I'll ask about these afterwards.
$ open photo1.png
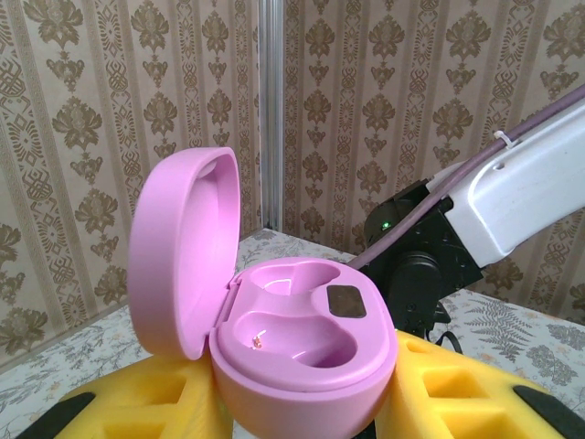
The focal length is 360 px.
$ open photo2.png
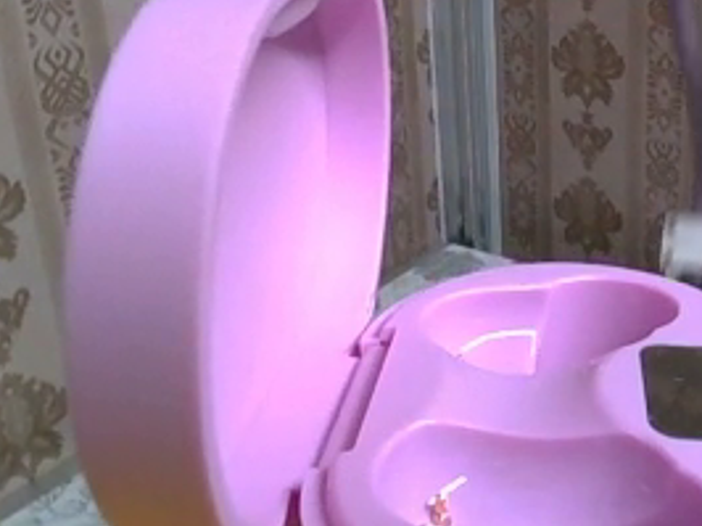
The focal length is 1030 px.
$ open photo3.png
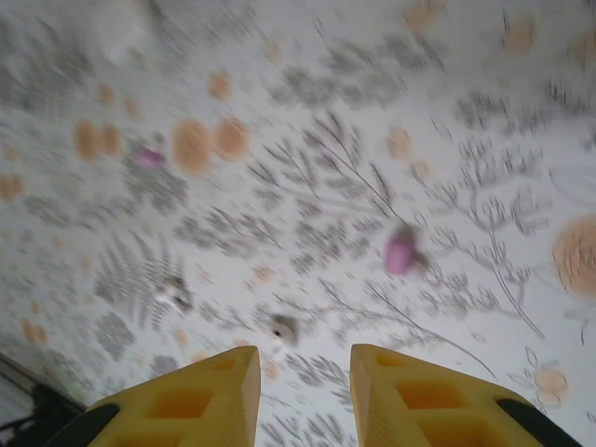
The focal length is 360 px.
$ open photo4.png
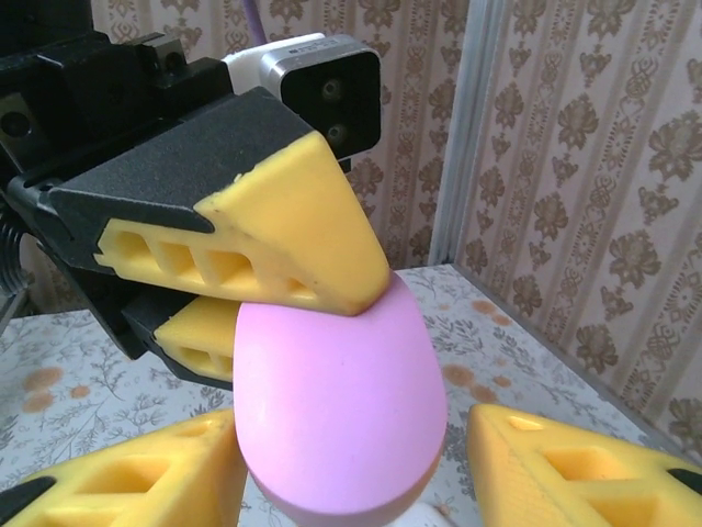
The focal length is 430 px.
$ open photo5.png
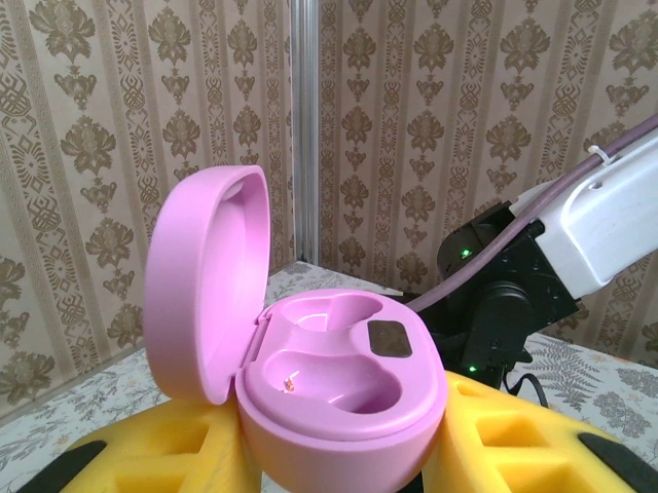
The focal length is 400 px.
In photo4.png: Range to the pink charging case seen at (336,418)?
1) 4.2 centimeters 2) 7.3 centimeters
2
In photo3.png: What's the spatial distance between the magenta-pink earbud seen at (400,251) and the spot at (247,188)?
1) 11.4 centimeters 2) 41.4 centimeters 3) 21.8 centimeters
1
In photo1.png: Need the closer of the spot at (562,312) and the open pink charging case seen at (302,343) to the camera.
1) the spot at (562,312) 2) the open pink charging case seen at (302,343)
2
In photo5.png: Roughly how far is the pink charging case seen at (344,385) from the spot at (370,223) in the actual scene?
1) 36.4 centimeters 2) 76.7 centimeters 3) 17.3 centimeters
2
